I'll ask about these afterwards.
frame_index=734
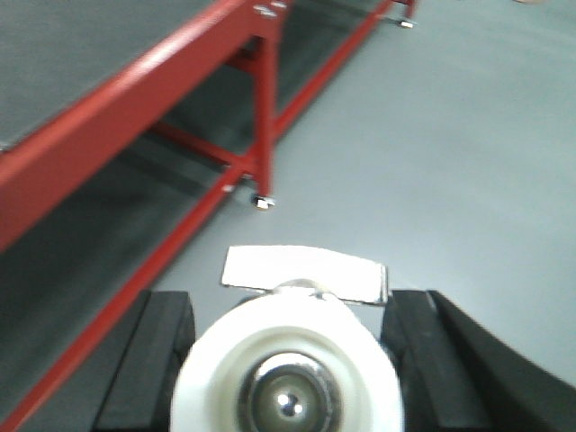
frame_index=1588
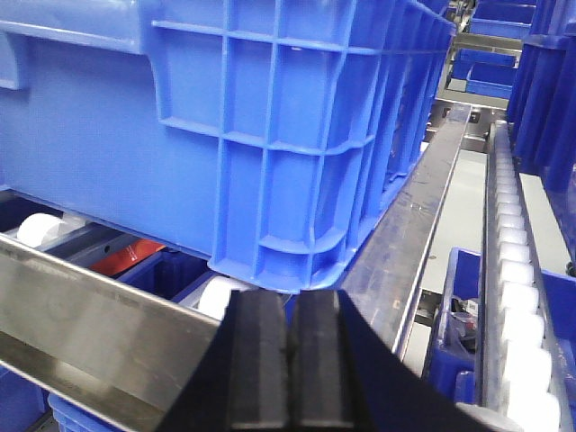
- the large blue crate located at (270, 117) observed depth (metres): 0.2
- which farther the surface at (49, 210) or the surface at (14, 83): surface at (49, 210)
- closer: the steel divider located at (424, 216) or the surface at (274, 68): surface at (274, 68)
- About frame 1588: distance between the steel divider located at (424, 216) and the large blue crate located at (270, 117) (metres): 0.2
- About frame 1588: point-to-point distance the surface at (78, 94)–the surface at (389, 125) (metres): 0.2
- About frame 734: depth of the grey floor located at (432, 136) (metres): 1.7
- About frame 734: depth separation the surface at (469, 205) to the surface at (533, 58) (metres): 0.6
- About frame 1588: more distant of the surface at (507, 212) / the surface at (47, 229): surface at (507, 212)
